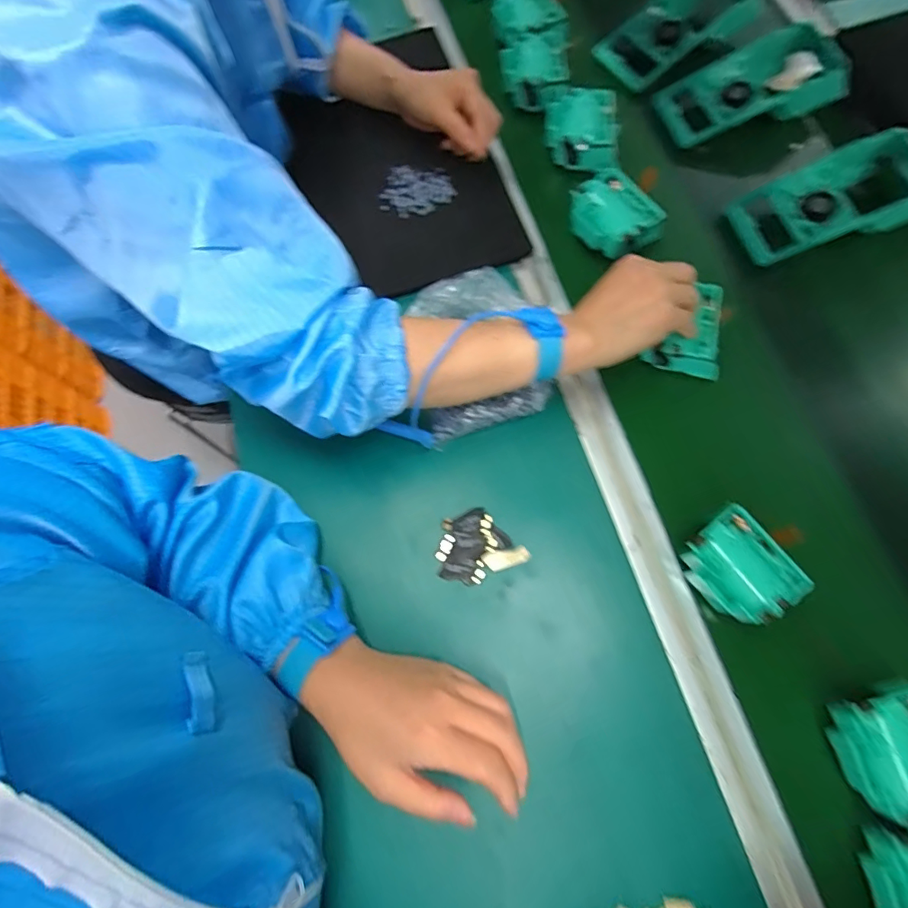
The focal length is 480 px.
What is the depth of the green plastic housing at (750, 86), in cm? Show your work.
Edges: (666, 130), (842, 50)
Actual size ≈ 22.0 cm
Size in pixels = √((842 − 666)² + (130 − 50)²) = 193 px
Depth = focal length × actual size / size in pixels = 480 × 22.0 / 193 = 54.7 cm
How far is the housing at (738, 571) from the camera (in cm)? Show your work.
Edges: (700, 530), (782, 616)
Actual size ≈ 9.2 cm
Size in pixels = √((782 − 700)² + (616 − 530)²) = 119 px
Depth = focal length × actual size / size in pixels = 480 × 9.2 / 119 = 37.1 cm
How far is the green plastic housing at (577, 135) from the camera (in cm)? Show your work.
Edges: (581, 87), (581, 172)
Actual size ≈ 9.3 cm
Size in pixels = 172 − 87 = 85 px
Depth = focal length × actual size / size in pixels = 480 × 9.3 / 85 = 52.5 cm
